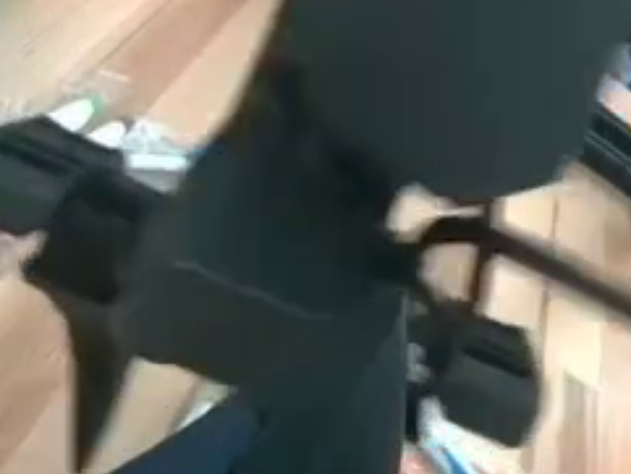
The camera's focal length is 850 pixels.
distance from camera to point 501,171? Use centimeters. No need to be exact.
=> I'd estimate 16 centimeters.
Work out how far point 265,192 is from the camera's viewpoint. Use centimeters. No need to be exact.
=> 20 centimeters.
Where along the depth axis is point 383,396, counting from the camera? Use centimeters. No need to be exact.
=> Close to 8 centimeters.
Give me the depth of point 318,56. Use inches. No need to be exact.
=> About 6 inches.
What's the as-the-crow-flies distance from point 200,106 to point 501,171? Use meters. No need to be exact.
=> Straight line: 0.34 meters.
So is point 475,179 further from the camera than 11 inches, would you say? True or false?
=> False.
